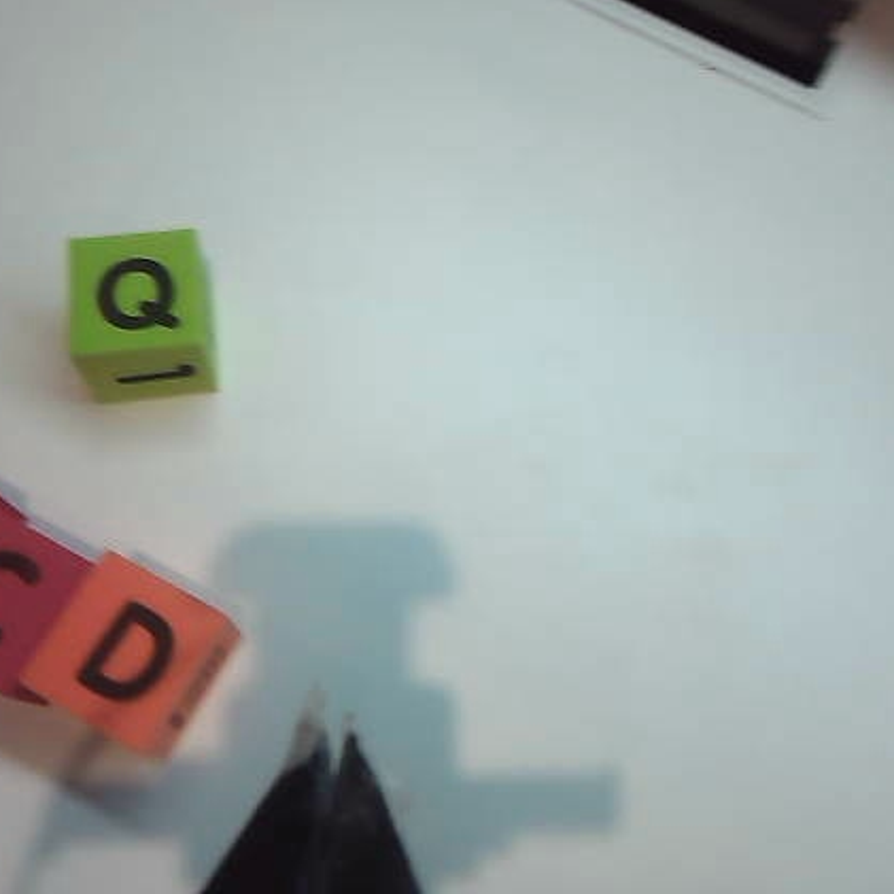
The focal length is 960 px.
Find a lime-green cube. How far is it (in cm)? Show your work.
Pixel: (143, 342)
Endpoints: (132, 233), (147, 396)
Apparent size = √((147 − 132)² + (396 − 233)²) = 164 px
Physical size ≈ 6.7 cm
Distance from the camera = focal length × physical size ÷ apparent size = 960 × 6.7 ÷ 164 = 39.2 cm
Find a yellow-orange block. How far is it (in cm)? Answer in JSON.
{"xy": [134, 650], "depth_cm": 32.6}
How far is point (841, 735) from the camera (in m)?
0.379
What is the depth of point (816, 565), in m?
0.403
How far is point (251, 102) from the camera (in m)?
0.472
